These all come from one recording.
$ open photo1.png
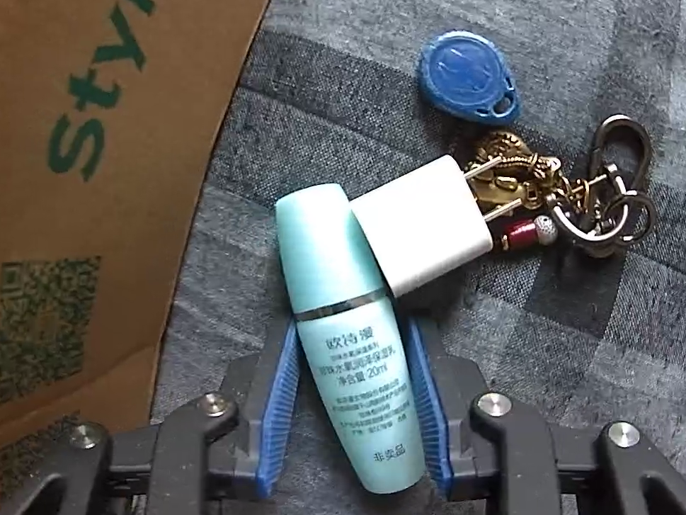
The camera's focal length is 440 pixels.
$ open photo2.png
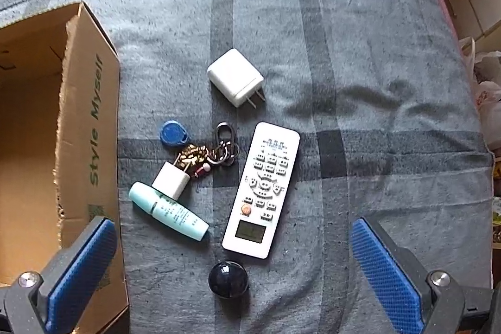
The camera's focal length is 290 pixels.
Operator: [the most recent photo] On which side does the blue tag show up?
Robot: left
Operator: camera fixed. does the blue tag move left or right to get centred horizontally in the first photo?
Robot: left
